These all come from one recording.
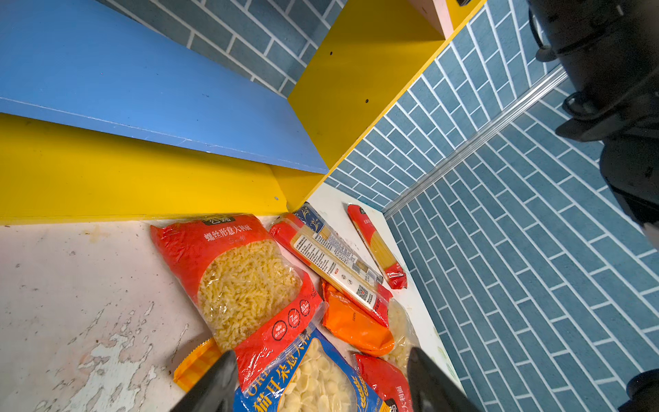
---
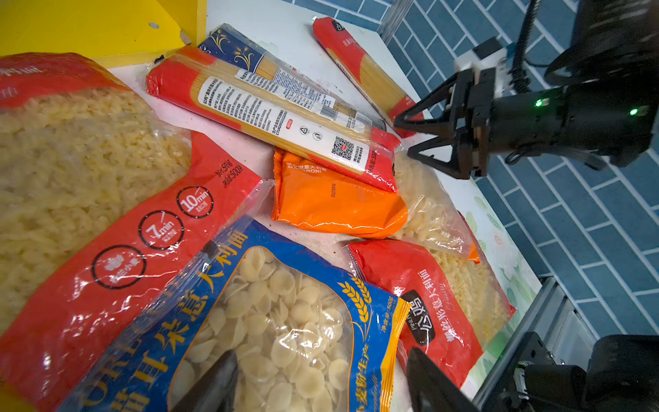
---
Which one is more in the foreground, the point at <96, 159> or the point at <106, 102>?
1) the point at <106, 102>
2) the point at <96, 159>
2
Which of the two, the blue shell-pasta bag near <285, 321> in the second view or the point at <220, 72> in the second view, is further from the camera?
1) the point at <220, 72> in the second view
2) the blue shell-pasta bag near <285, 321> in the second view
1
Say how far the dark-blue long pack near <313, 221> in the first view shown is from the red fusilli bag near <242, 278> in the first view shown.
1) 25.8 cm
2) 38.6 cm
1
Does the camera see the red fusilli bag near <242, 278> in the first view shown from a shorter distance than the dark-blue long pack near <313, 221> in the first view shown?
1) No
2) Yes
2
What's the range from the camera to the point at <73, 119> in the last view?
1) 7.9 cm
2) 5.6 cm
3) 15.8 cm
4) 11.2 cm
3
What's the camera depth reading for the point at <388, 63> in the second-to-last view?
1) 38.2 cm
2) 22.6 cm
1
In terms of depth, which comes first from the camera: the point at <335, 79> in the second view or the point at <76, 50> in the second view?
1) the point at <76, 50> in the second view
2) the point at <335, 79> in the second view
1
